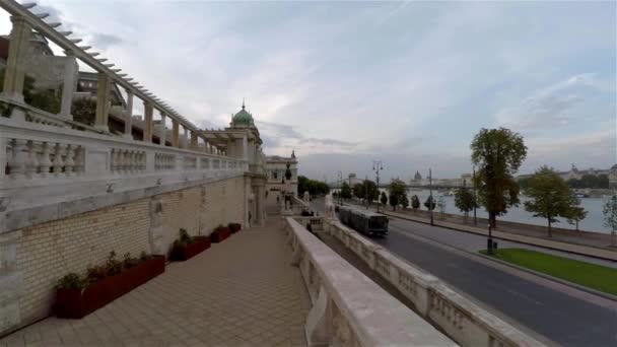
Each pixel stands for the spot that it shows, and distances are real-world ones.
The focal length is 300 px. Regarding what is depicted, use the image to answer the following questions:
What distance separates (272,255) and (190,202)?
3.79 m

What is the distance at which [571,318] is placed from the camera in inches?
396

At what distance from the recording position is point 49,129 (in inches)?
179

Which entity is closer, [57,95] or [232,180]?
[57,95]

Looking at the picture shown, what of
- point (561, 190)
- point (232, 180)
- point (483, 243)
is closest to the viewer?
point (232, 180)

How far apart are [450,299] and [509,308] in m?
7.02

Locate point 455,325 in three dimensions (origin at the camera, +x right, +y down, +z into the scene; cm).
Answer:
(278, 288, 565)

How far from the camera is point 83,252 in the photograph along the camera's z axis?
5.52 m

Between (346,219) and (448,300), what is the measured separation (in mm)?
31819

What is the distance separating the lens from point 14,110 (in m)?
6.05

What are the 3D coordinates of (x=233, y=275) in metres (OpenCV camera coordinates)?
(-1.99, 2.72, 7.95)

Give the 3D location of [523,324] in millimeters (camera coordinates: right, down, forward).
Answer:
(6782, 4762, 9398)

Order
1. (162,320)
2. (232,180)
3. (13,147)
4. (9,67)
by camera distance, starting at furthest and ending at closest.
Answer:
(232,180) > (9,67) > (162,320) > (13,147)

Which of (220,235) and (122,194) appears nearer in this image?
(122,194)

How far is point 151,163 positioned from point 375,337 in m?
7.90

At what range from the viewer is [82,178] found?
5.34 meters

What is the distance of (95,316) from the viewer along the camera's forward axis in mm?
4922

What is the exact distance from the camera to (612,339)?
8.49 meters

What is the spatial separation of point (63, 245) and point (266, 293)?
3753mm

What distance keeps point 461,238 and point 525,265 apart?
10256 millimetres

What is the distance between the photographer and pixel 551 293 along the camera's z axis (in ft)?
40.9

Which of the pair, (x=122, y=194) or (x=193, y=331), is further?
(x=122, y=194)

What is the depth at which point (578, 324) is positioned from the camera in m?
9.59
